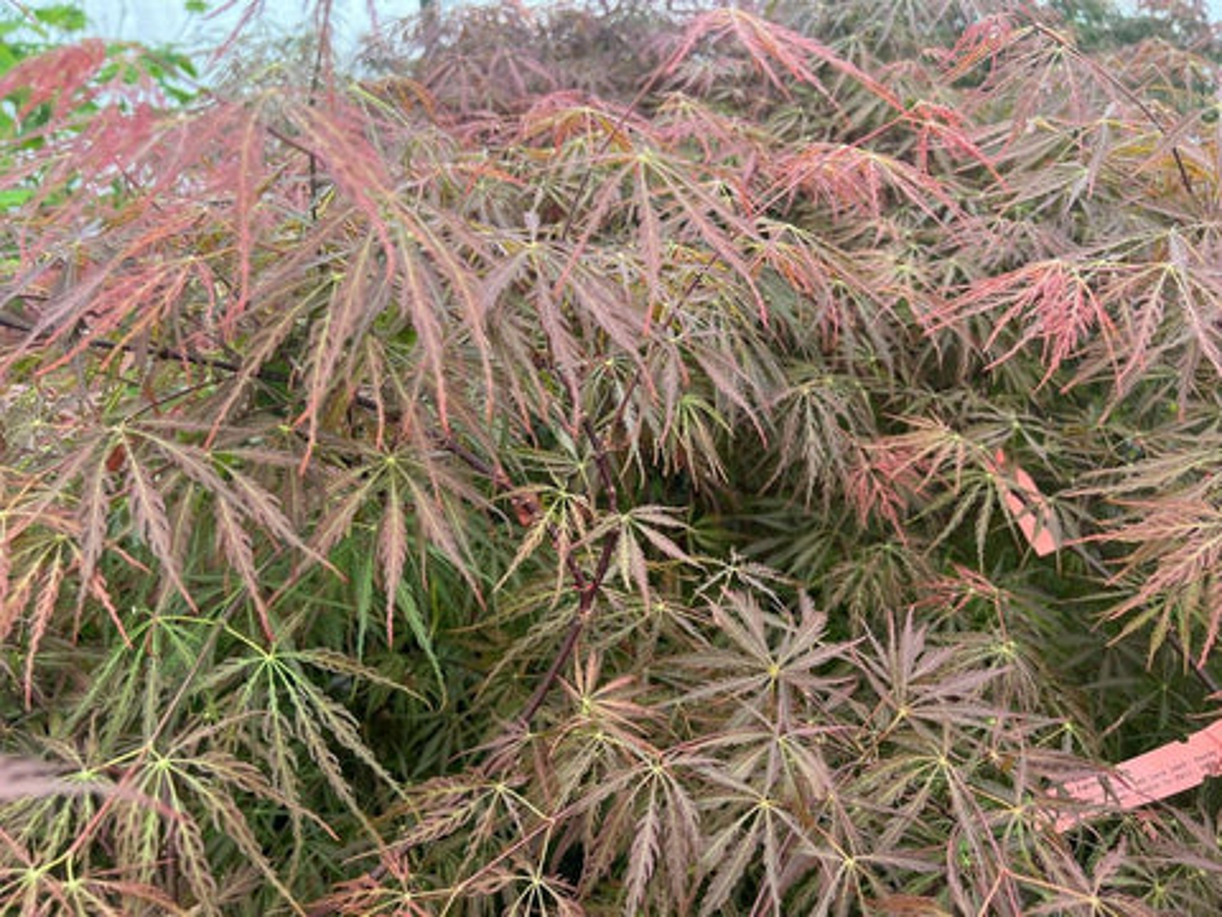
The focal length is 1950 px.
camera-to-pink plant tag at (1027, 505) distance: 129 cm
